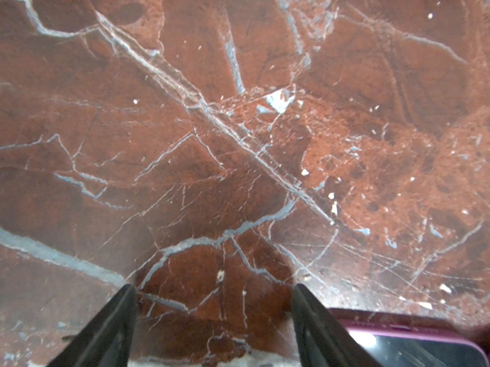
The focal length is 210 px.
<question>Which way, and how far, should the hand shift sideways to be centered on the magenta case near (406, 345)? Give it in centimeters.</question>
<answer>right by 8.2 cm</answer>
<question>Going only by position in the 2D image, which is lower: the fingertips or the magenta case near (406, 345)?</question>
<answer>the magenta case near (406, 345)</answer>
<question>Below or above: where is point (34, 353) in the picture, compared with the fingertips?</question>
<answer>below</answer>
